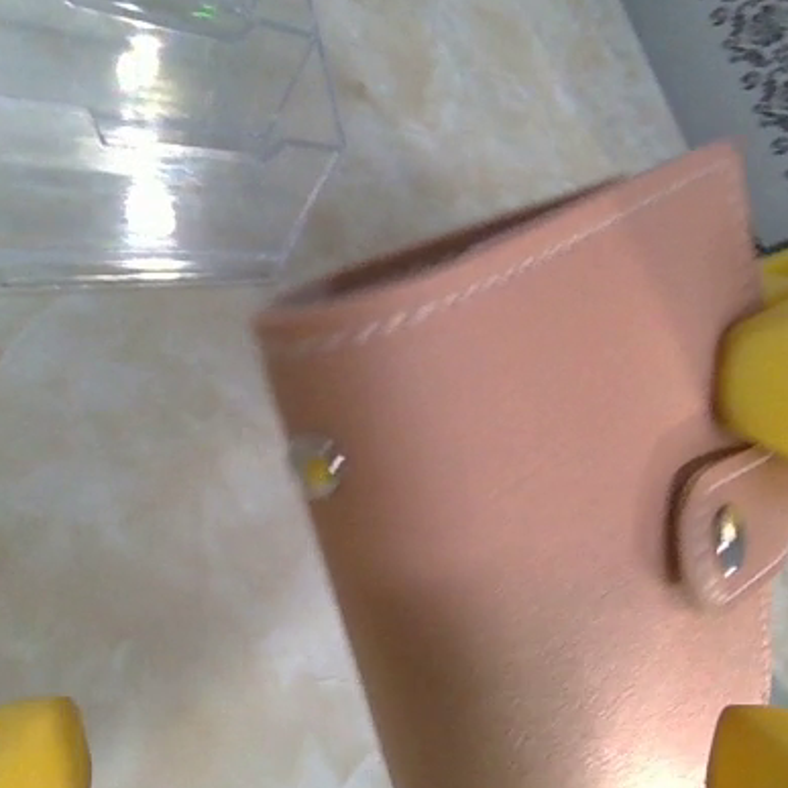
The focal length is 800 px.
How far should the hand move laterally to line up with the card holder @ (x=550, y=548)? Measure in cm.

Close to 1.8cm to the right.

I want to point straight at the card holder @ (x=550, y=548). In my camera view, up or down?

Should be up.

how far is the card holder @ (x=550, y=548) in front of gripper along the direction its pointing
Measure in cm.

1.2cm forward.

